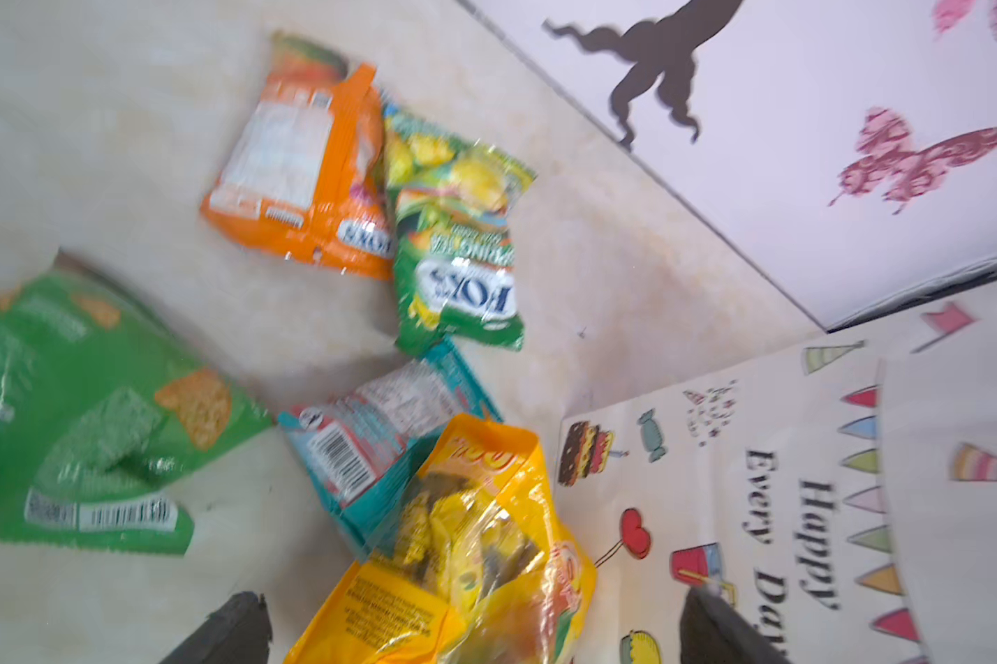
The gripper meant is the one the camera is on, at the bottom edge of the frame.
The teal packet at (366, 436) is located 6.5 inches from the end effector's fingertips.
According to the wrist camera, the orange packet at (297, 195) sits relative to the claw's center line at 1.5 inches up.
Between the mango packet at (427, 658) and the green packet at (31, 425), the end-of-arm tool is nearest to the mango packet.
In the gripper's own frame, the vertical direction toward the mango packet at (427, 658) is down.
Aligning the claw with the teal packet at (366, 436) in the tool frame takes 2.1 inches left and 2.5 inches down.
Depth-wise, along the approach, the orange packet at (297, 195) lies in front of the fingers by 9.6 inches.
